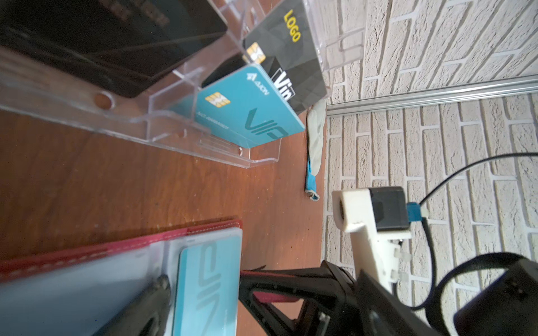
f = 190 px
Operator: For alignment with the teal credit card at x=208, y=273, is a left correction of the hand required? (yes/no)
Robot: yes
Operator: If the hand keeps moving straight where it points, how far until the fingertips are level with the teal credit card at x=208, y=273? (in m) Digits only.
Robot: 0.018
